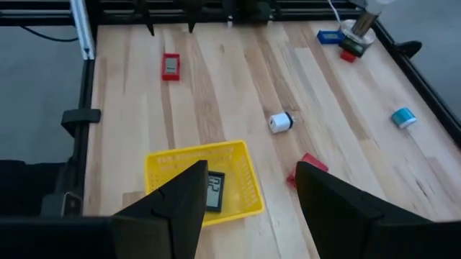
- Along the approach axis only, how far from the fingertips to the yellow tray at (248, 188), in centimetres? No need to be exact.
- 20 centimetres
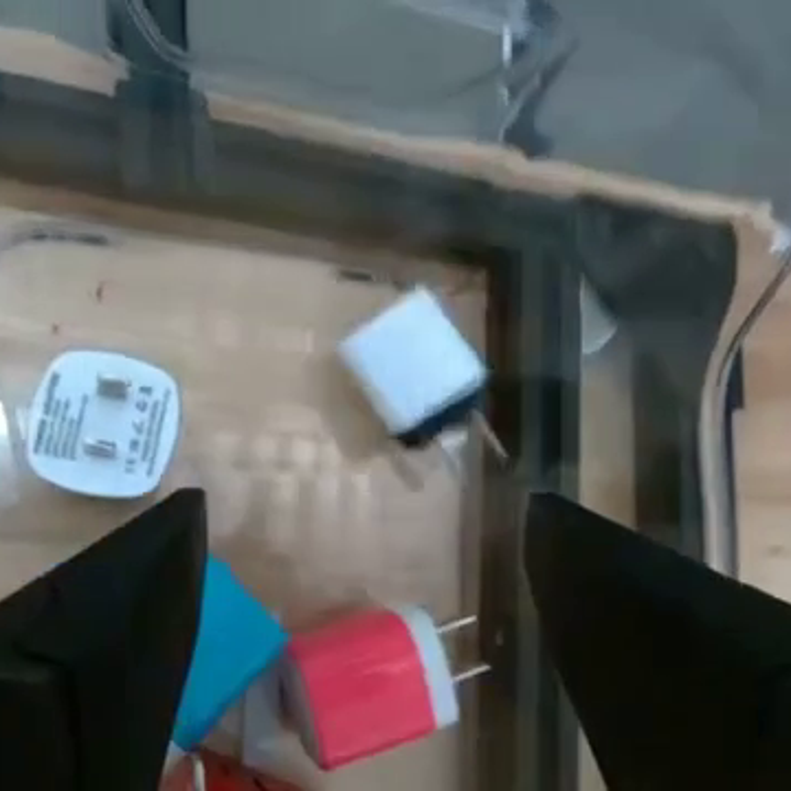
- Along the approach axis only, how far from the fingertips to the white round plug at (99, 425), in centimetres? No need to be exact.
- 4 centimetres
